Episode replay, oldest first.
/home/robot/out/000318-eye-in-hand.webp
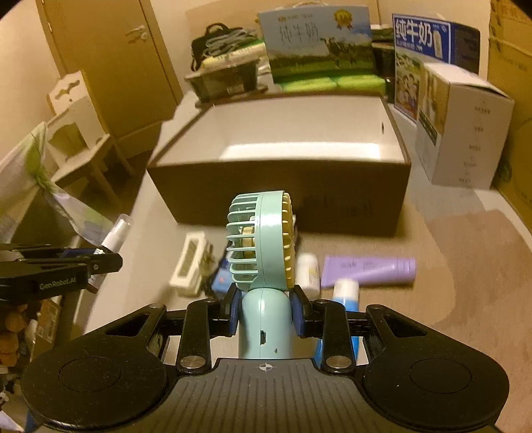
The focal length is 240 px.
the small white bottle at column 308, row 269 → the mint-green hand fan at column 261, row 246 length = 16.2 cm
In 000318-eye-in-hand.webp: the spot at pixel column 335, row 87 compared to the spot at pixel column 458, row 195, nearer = the spot at pixel column 458, row 195
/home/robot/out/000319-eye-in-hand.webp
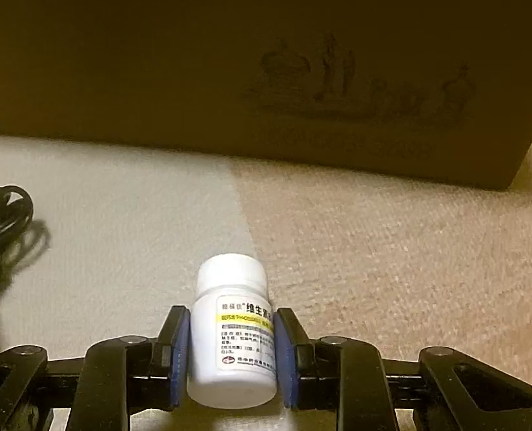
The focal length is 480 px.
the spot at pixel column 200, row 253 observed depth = 19.8 cm
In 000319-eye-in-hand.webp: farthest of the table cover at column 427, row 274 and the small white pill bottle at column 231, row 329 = the table cover
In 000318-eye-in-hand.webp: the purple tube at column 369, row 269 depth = 25.8 cm
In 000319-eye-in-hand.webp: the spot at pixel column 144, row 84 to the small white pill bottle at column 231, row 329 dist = 12.5 cm
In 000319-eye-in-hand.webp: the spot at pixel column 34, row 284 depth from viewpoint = 18.9 cm
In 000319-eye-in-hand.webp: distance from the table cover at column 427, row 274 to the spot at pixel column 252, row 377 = 10.1 cm
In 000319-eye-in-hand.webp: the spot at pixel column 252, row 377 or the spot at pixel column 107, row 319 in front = the spot at pixel column 252, row 377
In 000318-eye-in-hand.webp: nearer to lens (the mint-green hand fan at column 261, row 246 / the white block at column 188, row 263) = the mint-green hand fan
